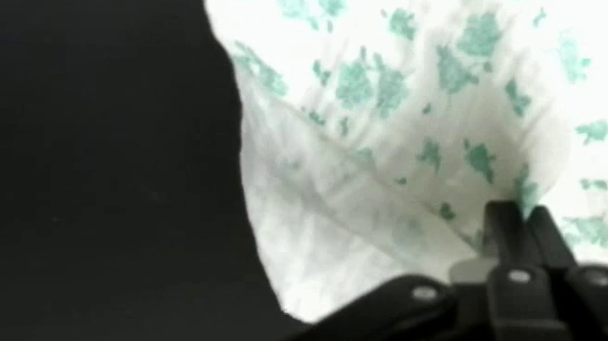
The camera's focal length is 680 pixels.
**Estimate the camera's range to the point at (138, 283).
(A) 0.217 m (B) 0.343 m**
B

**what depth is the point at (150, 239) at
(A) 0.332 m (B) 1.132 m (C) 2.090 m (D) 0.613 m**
A

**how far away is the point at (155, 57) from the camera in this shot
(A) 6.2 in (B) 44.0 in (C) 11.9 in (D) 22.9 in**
C

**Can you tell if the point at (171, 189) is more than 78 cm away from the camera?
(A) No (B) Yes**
A

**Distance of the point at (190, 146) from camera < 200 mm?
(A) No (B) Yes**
A

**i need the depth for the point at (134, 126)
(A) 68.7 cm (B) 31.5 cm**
B

